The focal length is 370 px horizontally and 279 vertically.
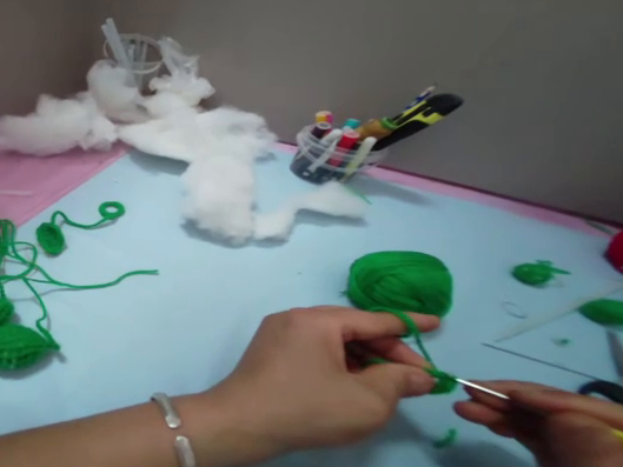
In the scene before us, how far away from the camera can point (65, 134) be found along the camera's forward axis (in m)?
0.339

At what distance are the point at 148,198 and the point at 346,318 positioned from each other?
0.805 ft

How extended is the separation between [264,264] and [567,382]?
224mm

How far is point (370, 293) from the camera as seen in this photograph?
1.102 feet

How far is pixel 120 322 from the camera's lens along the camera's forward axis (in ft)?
0.817

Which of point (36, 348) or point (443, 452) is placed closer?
point (36, 348)

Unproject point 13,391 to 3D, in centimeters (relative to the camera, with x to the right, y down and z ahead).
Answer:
(-16.7, 13.2, 18.2)

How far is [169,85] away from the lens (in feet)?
1.444

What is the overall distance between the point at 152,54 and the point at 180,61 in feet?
0.252

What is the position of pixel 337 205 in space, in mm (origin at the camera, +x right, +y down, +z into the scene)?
(23, -40, 450)

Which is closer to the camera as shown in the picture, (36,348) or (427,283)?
(36,348)

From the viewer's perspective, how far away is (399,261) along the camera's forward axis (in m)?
0.342

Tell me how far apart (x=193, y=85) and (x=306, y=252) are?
316 millimetres

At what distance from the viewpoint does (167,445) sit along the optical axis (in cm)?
15.7

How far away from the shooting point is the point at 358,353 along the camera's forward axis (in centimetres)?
25.7

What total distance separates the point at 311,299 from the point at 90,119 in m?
0.336

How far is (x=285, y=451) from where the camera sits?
179mm

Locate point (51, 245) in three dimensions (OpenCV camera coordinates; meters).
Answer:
(-0.207, 0.017, 0.264)

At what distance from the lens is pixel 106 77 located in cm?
37.0

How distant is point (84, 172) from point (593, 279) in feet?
1.748
